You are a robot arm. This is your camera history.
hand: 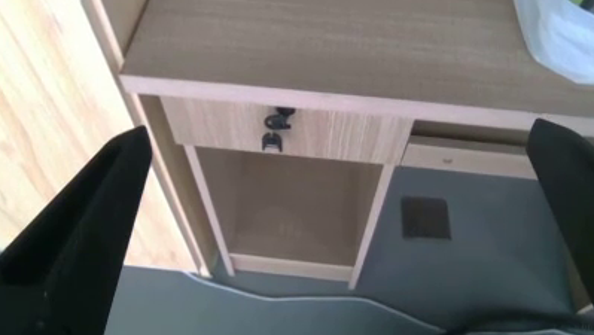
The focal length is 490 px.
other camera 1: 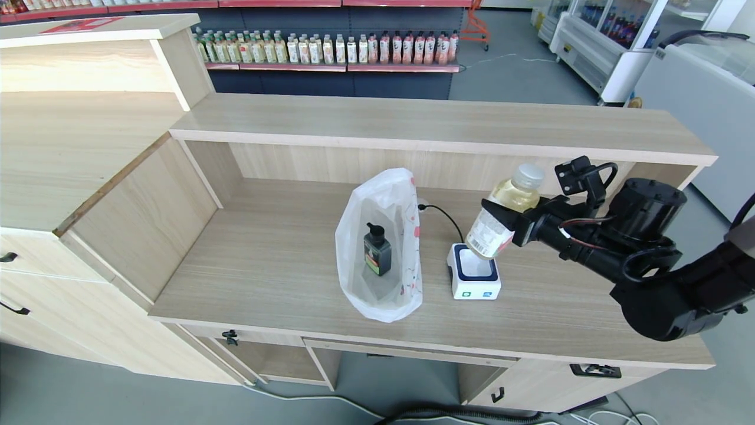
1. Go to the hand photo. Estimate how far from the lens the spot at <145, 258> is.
The spot at <145, 258> appears at a camera distance of 98.5 cm.
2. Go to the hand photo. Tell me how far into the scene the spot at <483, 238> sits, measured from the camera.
The scene depth at the spot at <483, 238> is 118.1 cm.
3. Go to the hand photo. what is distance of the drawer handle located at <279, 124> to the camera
The distance between the camera and the drawer handle located at <279, 124> comes out to 53.6 cm.
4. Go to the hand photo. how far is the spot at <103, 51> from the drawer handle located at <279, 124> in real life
The actual distance between the drawer handle located at <279, 124> and the spot at <103, 51> is close to 19.2 cm.
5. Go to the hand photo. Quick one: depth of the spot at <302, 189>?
The camera is separated from the spot at <302, 189> by 109.1 cm.
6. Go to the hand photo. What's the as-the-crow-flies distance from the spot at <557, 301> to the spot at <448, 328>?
In the real scene, the spot at <557, 301> and the spot at <448, 328> are separated by 25.5 cm, point to point.
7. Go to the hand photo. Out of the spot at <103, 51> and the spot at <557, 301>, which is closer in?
Between the spot at <103, 51> and the spot at <557, 301>, the one closer to the camera is the spot at <103, 51>.
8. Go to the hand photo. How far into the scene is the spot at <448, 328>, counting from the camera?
Relative to the camera, the spot at <448, 328> sits at a depth of 107.1 cm.
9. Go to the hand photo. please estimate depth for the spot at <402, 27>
The range from the camera to the spot at <402, 27> is 54.9 cm.
